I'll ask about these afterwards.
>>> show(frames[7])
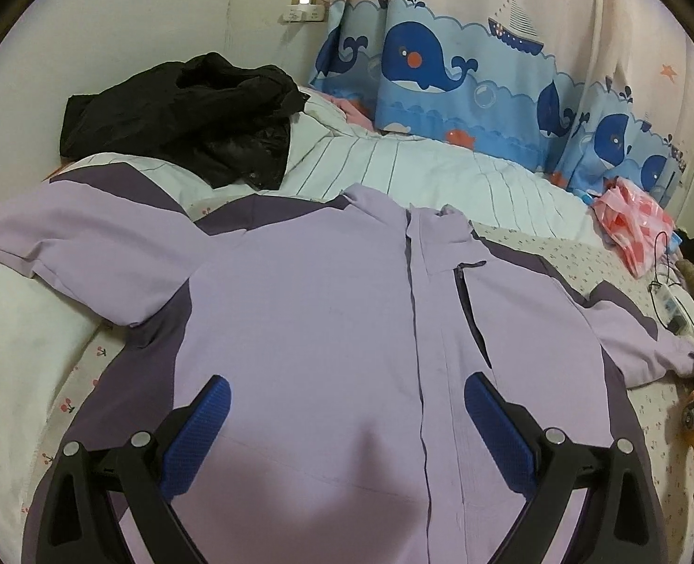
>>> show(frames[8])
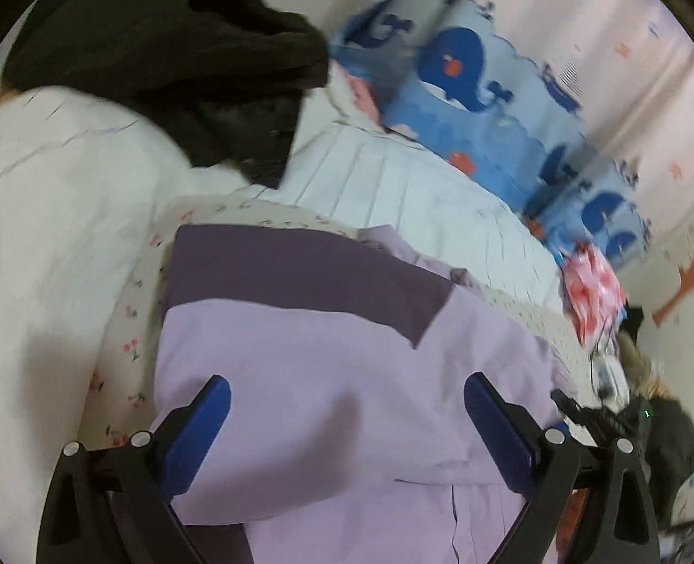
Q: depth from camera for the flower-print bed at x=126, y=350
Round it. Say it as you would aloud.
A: Six inches
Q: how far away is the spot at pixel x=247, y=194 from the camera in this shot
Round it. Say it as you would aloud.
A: Thirteen inches
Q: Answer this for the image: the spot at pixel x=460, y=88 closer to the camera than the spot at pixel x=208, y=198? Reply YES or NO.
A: NO
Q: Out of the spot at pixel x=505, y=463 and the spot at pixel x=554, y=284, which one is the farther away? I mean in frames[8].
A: The spot at pixel x=554, y=284
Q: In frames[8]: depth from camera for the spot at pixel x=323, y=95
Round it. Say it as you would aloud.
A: Eighteen inches
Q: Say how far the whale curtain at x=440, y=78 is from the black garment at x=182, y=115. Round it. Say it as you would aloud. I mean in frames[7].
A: Twenty-seven inches
